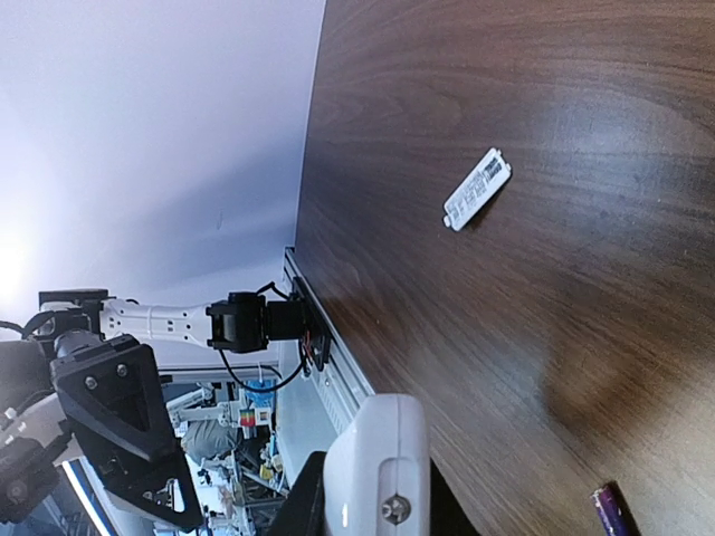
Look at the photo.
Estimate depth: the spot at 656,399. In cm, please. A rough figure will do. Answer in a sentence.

The camera sees the spot at 656,399 at a depth of 12 cm.

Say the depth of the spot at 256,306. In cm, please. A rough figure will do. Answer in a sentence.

From the viewpoint of this photo, the spot at 256,306 is 53 cm away.

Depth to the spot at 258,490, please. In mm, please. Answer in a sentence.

The estimated depth of the spot at 258,490 from the camera is 3173 mm.

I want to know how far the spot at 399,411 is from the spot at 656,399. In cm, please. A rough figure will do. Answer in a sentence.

distance from the spot at 399,411 to the spot at 656,399 is roughly 13 cm

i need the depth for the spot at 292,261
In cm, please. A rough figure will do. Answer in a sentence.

The spot at 292,261 sits 71 cm from the camera.

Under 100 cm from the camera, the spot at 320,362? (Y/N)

Y

